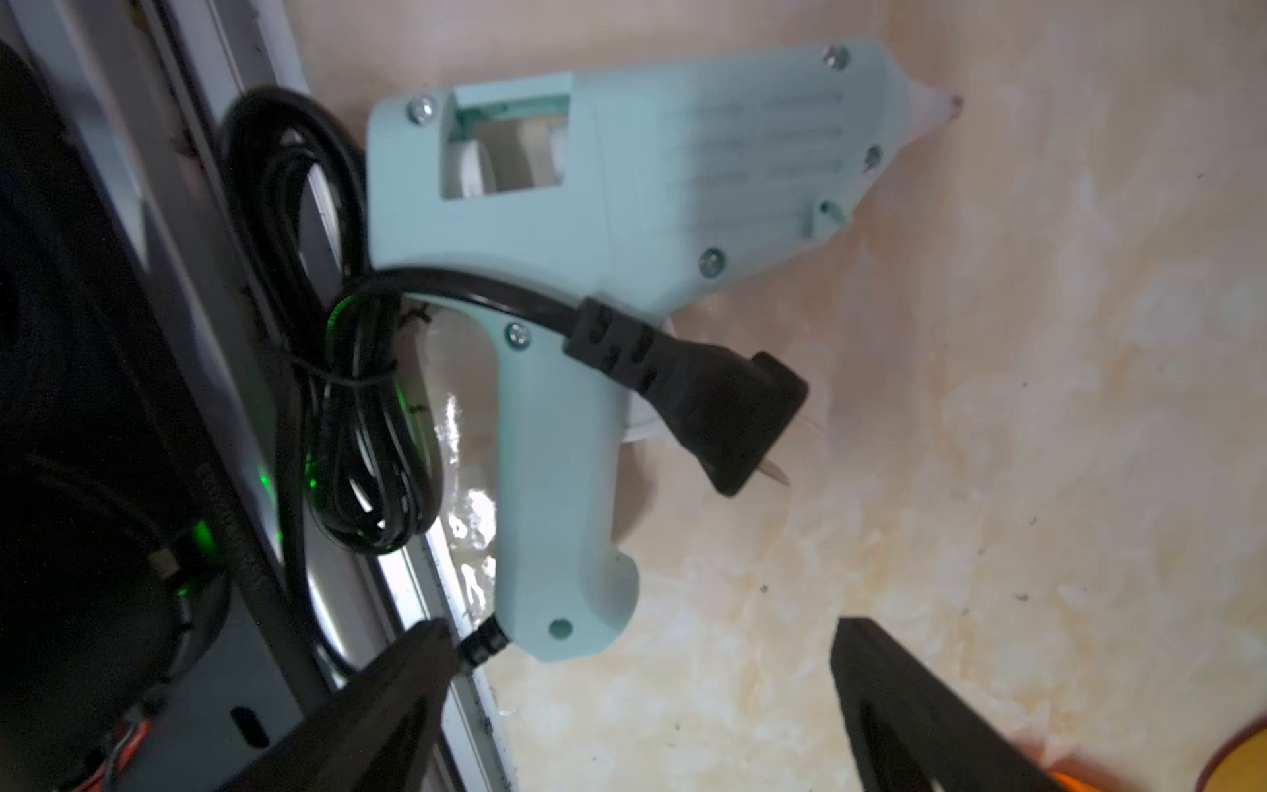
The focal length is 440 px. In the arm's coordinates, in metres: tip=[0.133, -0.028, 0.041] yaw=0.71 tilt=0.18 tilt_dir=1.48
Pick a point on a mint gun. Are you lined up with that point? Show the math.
Mint gun: at (618, 170)
Where the gripper would land: (633, 604)
Offset right in the picture ~ -0.001 m
Offset up in the picture ~ 0.088 m
Picture right, in the arm's axes = (cos(yaw), sin(yaw)) = (cos(0.71), sin(0.71)) = (0.758, 0.652)
Picture up, in the arm's axes = (-sin(yaw), cos(yaw)) = (-0.652, 0.758)
Move = offset right * picture right + offset up * picture up = -0.001 * (0.758, 0.652) + 0.088 * (-0.652, 0.758) = (-0.058, 0.066) m
Goal = tip + move = (0.133, -0.028) + (-0.058, 0.066) = (0.075, 0.038) m
Length of the move = sqrt((-0.058)**2 + 0.066**2) = 0.088 m
Lined up (within 0.02 m)? 0.088 >= 0.02, so no
